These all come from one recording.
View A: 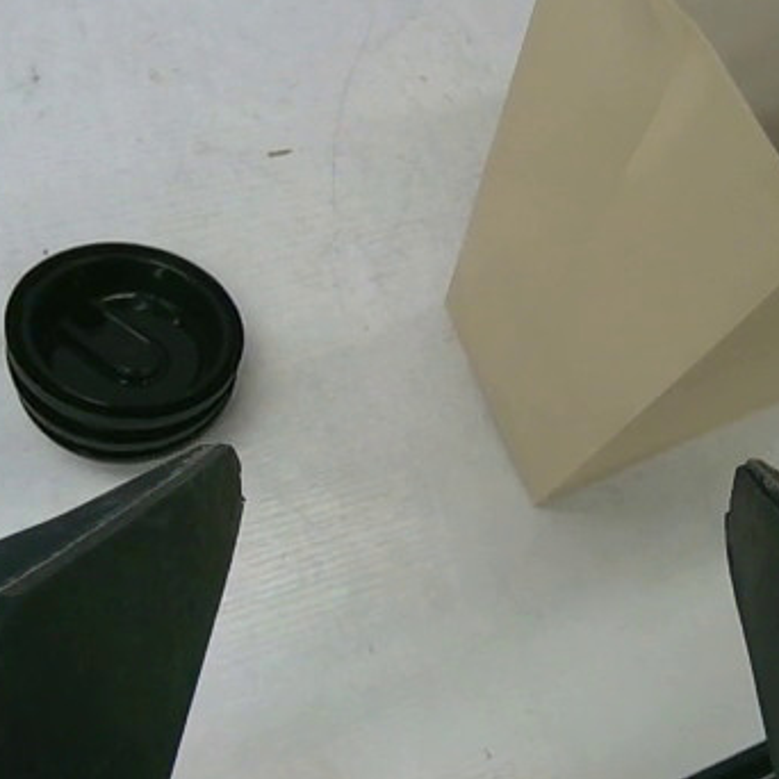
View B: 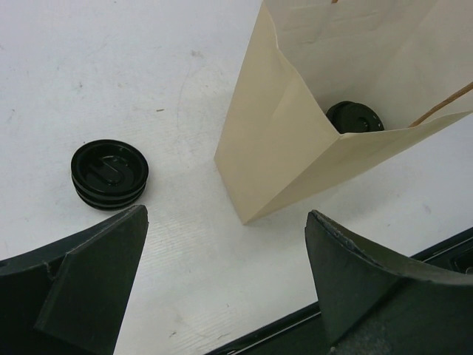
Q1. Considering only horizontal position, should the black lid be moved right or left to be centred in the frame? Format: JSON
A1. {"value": "right"}

